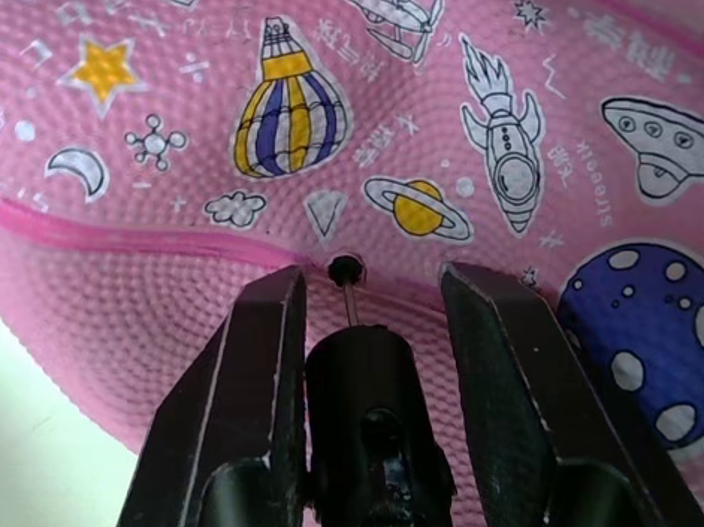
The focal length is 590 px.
> Camera-to-point at [644, 273] range in centimetres? Round it.
8
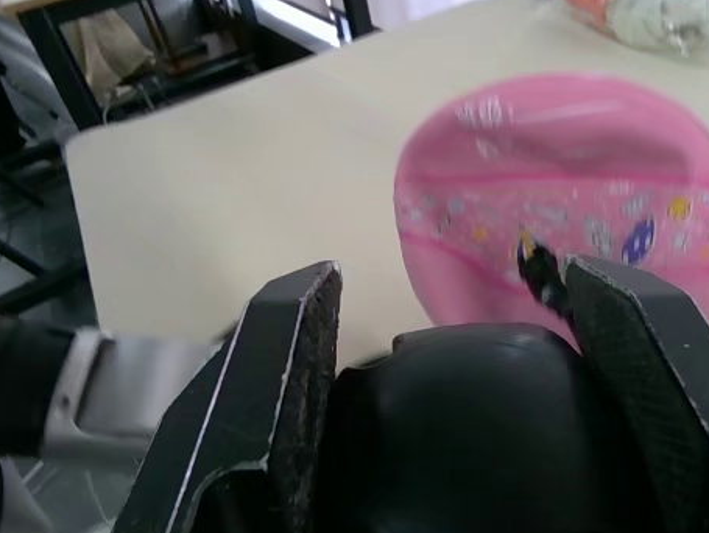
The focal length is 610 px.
> Camera-to-black handle @ [476, 469] range in centimetres? Round it.
7
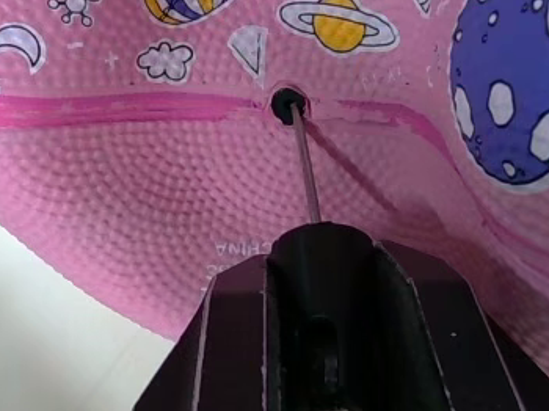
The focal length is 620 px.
> Camera-to-point at [54, 54] range in centimetres? Round it.
10
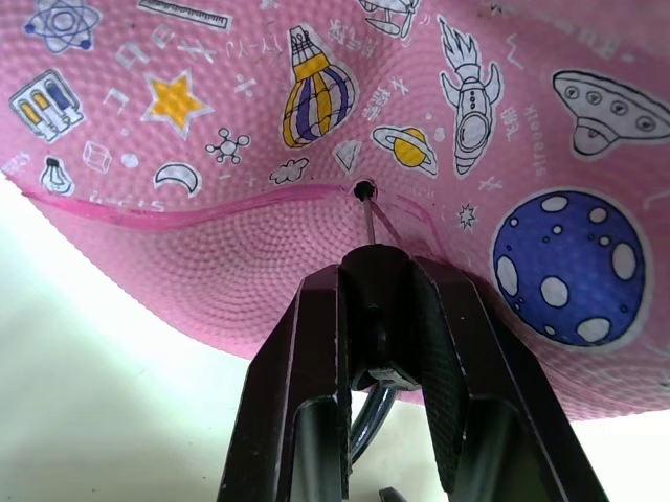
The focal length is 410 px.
> Camera-to-point at [4, 103] range in centimetres? Round it.
6
